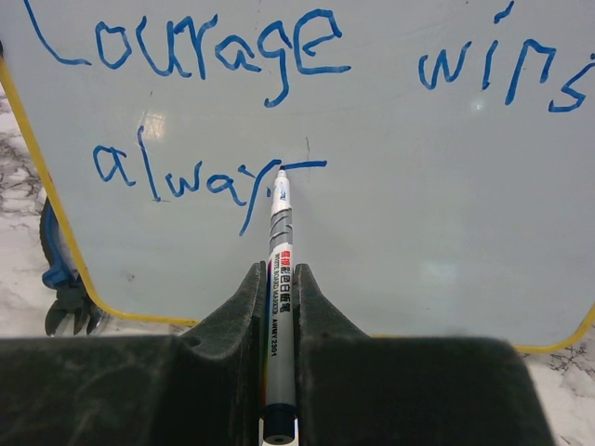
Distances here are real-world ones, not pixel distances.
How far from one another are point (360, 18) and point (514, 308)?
202 mm

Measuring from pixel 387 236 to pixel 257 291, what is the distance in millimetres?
119

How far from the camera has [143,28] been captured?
0.533ft

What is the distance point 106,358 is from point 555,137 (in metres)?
0.205

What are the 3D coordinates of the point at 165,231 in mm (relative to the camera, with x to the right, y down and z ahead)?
(-83, 4, 226)

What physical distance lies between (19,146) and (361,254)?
1.346ft

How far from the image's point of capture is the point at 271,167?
195 millimetres

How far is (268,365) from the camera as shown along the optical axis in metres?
0.098

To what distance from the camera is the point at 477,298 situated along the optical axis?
23.4 centimetres

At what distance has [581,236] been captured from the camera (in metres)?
0.203

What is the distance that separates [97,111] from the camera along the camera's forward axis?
0.611 ft

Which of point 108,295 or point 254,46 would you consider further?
point 108,295

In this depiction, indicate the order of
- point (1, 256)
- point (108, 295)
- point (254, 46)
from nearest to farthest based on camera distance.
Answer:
1. point (254, 46)
2. point (108, 295)
3. point (1, 256)

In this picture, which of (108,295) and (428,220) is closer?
(428,220)

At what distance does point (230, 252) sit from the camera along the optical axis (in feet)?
0.756

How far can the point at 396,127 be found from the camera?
6.96 inches

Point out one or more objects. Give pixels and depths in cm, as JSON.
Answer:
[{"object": "white marker", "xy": [281, 251], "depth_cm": 14.4}, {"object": "board", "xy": [390, 186], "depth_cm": 19.4}]

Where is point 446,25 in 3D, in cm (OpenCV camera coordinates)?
(6.1, -8.4, 15.1)
